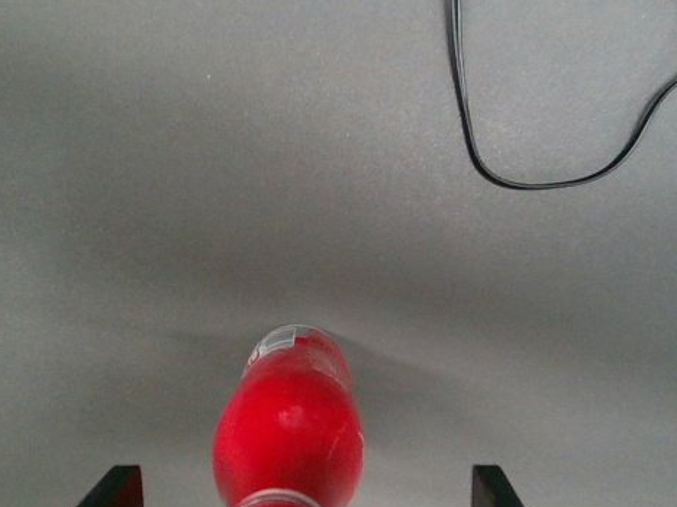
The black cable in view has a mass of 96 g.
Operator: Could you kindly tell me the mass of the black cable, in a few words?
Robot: 96 g
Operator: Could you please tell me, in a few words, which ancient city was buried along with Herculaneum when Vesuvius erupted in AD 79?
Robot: Pompeii
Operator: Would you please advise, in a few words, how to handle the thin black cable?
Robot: Lift gently, without kinking or pulling.
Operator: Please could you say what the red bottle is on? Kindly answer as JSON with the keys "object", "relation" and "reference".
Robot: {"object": "red bottle", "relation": "on", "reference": "grey surface"}
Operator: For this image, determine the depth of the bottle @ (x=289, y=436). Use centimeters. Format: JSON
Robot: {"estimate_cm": 15.6}
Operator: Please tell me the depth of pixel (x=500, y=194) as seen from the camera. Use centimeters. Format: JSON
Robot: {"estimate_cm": 29.4}
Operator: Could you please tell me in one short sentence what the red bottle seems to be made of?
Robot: The red bottle seems to be made of plastic.
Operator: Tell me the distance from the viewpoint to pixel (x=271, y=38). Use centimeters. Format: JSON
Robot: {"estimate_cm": 28.4}
